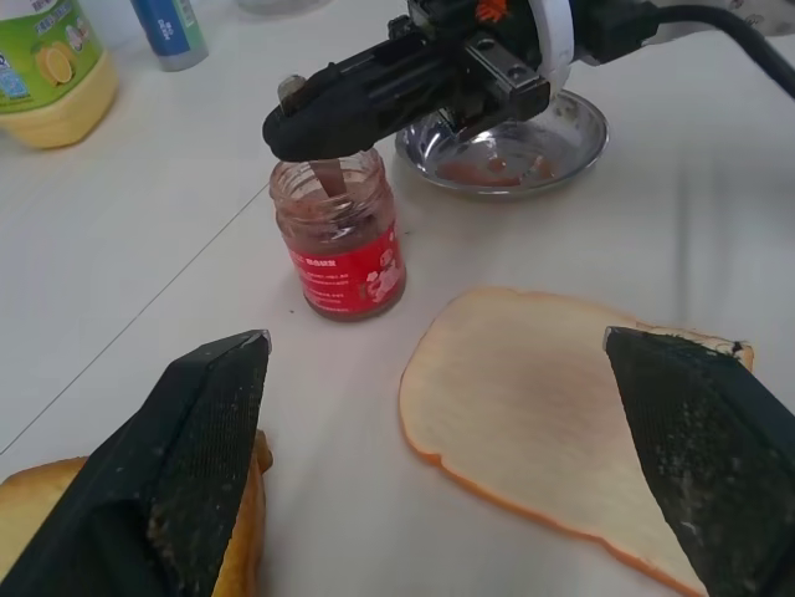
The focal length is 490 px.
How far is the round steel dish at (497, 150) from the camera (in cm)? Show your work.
Actual size ~ 12.8 cm
Edges: (410, 166), (607, 131)
Apparent size = sqrt((607 - 410)**2 + (166 - 131)**2) = 200 px
Depth = focal length * actual size / apparent size = 490 * 12.8 / 200 = 31.4 cm
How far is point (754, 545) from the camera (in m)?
0.061
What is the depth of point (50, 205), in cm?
38.5
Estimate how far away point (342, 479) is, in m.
0.203
